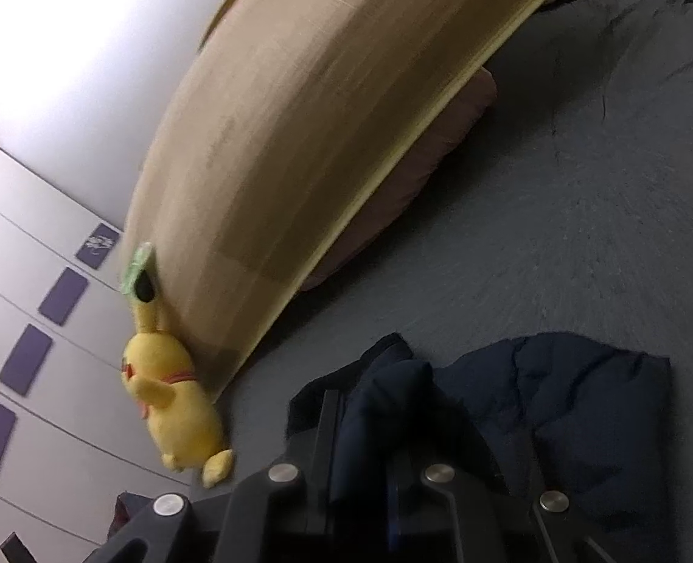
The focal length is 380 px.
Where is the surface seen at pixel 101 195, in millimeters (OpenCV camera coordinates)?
(-1383, -500, 1759)

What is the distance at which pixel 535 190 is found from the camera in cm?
36.8

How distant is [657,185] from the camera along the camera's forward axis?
235mm

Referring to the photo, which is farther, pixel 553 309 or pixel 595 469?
pixel 553 309

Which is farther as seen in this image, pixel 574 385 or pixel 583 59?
pixel 583 59

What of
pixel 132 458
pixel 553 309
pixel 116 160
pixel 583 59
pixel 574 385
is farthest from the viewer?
pixel 116 160

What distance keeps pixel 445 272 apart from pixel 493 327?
0.382ft

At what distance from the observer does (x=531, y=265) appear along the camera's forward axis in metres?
0.324

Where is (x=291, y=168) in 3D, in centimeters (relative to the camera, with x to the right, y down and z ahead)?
(-6.9, -14.2, 45.2)

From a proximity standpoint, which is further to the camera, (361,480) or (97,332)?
(97,332)

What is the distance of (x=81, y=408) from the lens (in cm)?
121.5

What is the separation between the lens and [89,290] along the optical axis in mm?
1564

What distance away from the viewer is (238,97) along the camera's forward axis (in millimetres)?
466

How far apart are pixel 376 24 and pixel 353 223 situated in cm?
28.0

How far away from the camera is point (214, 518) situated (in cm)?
6.9

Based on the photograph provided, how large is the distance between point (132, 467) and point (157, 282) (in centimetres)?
109.0

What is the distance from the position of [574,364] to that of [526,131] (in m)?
0.352

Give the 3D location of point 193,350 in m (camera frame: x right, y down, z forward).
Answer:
(-0.304, 0.134, 0.693)

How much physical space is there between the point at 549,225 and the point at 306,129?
0.290 m

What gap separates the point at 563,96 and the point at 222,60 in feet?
1.688

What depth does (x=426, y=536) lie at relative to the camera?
65 millimetres

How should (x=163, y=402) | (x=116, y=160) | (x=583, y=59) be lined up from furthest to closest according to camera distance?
1. (x=116, y=160)
2. (x=163, y=402)
3. (x=583, y=59)

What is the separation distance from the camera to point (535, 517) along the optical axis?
6.3cm
